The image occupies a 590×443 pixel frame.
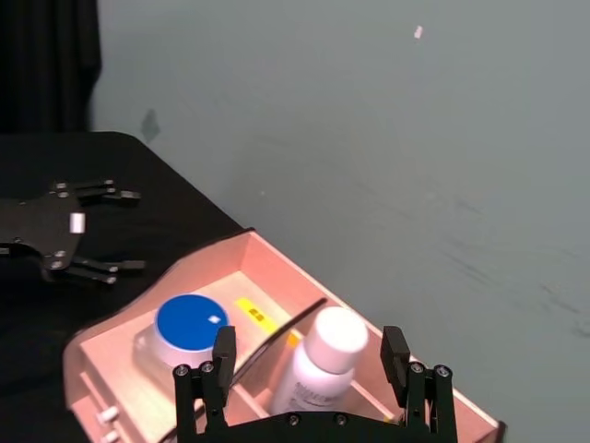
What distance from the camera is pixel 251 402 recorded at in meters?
0.260

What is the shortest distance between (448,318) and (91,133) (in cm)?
75.6

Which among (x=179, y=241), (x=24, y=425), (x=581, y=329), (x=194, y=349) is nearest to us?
(x=194, y=349)

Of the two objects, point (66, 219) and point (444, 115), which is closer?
point (66, 219)

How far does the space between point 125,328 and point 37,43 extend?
2.464ft

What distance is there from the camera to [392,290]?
1.570 ft

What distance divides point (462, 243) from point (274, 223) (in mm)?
291

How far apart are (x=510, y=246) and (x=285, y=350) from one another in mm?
255

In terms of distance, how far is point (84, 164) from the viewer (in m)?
0.652

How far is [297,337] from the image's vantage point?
0.299m

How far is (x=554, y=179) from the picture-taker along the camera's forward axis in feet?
1.104

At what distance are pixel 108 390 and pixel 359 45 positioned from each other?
0.432m

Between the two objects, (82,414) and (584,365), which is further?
(584,365)

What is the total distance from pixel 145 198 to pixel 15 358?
1.079ft

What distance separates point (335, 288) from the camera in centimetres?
54.2

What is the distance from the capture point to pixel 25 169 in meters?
0.589

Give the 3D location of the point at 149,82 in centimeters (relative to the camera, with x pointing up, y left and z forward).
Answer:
(28.2, 29.0, 73.2)

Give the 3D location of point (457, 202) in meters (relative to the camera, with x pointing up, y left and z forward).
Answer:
(0.021, -0.182, 0.398)

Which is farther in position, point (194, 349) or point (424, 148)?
point (424, 148)

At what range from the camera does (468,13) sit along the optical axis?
0.351 metres

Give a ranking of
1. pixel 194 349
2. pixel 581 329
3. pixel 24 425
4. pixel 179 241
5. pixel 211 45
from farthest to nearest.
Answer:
pixel 211 45 > pixel 179 241 > pixel 581 329 > pixel 24 425 > pixel 194 349

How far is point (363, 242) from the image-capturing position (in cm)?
49.0

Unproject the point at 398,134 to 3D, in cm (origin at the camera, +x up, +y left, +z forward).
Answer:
(10.2, -12.4, 42.4)
